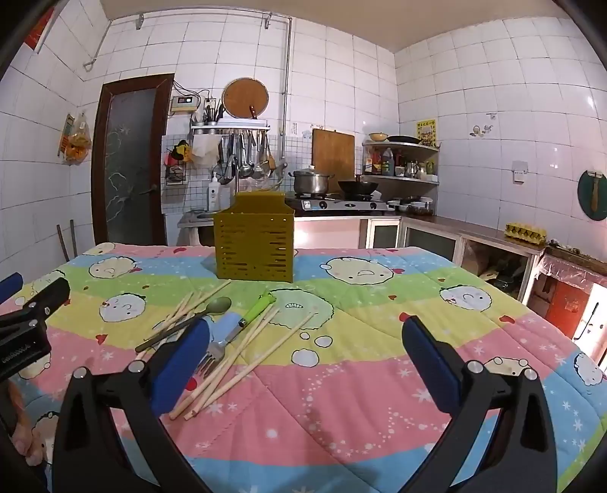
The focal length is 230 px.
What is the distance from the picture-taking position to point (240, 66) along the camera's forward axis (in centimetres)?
142.5

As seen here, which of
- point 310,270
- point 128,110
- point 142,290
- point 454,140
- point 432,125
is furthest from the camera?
point 432,125

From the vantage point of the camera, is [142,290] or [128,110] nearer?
[142,290]

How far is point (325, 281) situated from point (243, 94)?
1.736 m

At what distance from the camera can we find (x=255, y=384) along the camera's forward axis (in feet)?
0.635

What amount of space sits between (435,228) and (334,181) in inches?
33.99

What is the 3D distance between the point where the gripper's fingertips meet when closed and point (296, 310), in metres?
0.212

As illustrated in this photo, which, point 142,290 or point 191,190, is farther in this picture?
point 191,190

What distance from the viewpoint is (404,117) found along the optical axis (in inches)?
83.16

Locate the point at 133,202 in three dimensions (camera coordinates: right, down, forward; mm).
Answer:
(-1303, -351, 1405)

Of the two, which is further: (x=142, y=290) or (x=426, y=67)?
(x=426, y=67)

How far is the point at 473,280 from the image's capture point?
37.9 cm

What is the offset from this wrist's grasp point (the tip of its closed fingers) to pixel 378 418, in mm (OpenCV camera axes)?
(61, 106, 22)

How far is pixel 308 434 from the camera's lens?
14.2 centimetres

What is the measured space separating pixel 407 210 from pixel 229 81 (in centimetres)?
187.6

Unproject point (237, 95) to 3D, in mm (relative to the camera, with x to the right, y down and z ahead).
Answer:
(-524, -1195, 1481)

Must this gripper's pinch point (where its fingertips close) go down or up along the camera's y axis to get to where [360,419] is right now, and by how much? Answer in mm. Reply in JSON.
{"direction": "down", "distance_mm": 105}

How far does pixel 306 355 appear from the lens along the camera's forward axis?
0.241m

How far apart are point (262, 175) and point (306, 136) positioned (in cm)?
53.9

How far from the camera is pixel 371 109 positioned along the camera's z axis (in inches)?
79.54

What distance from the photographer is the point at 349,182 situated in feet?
5.529

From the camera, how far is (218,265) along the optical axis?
17.32 inches

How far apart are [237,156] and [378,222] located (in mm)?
1134

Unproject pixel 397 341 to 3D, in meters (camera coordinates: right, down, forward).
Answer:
(0.114, 0.114, 0.256)

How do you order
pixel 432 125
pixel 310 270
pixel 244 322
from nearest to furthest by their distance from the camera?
pixel 244 322, pixel 310 270, pixel 432 125

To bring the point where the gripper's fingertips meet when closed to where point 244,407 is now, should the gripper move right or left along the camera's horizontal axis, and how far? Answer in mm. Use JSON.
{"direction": "left", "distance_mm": 54}

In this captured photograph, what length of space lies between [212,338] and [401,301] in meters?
0.283
